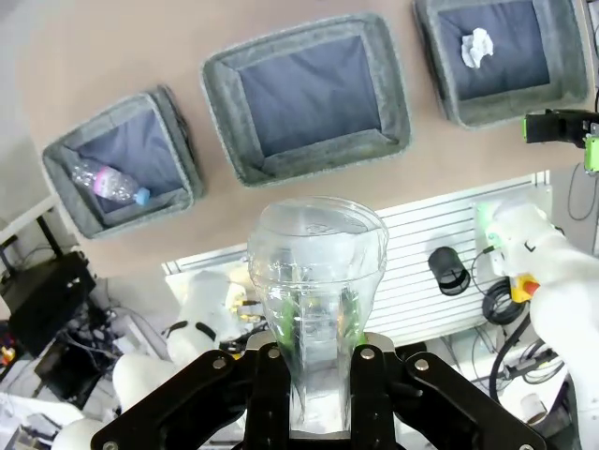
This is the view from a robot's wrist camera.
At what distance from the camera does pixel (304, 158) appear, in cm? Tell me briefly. Pixel (304, 158) appears at a camera distance of 57.5 centimetres.
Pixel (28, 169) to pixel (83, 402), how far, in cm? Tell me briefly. Going straight from pixel (28, 169) to pixel (83, 402) covers 171.5 centimetres.
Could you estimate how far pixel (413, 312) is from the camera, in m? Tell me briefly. Measured from the camera, pixel (413, 312) is 0.913 metres away.
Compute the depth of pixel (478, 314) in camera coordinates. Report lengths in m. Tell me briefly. Measured from the camera, pixel (478, 314) is 0.908 metres away.
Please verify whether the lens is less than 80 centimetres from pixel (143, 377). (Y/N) Y
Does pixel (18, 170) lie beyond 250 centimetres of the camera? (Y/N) N
